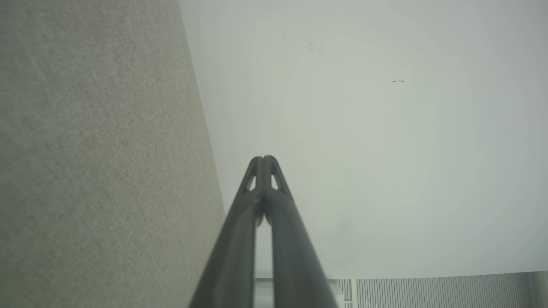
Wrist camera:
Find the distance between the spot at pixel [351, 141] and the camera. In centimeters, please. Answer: 71.2
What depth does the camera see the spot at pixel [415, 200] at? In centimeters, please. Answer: 78.7
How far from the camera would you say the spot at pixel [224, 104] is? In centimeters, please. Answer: 63.7
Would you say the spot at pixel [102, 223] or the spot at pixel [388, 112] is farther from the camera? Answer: spot at pixel [388, 112]
